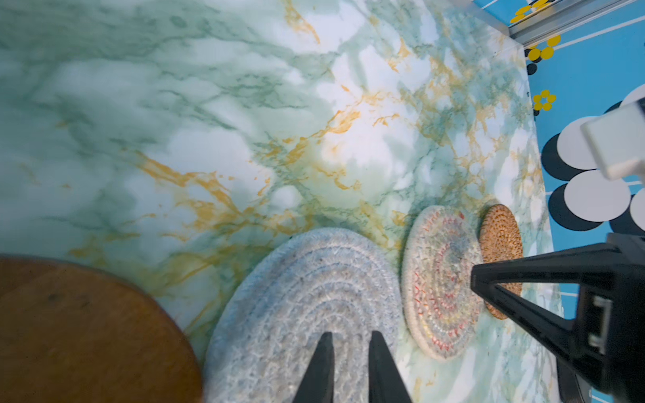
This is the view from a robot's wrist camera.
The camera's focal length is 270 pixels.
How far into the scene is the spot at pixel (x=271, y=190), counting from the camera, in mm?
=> 121 millimetres.
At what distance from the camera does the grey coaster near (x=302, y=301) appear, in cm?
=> 12.0 centimetres.
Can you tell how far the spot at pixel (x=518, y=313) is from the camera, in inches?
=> 6.3 inches.
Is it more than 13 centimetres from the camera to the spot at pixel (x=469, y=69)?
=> Yes.
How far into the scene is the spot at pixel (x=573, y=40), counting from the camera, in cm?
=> 38.5 centimetres.
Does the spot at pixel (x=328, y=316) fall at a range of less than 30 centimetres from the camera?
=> Yes.
